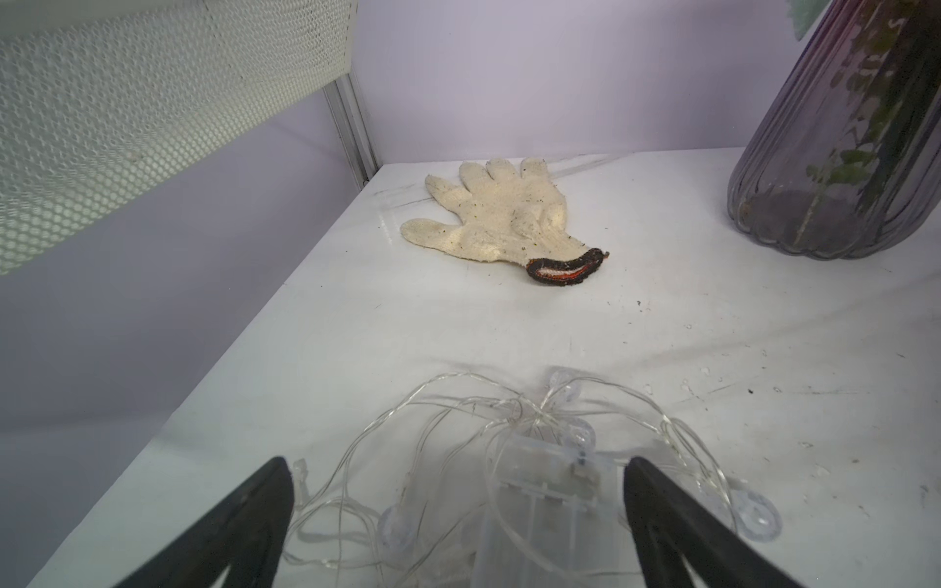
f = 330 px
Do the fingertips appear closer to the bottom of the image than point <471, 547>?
No.
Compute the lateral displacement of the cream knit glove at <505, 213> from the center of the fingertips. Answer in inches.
Looks like 1.6 inches right.
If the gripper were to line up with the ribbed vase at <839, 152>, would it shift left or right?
Easy: right.
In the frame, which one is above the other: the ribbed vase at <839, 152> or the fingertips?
In the frame, the ribbed vase at <839, 152> is above the fingertips.
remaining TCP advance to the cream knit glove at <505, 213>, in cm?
The cream knit glove at <505, 213>: 24.8 centimetres.
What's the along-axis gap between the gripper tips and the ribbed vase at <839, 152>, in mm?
140 millimetres more.
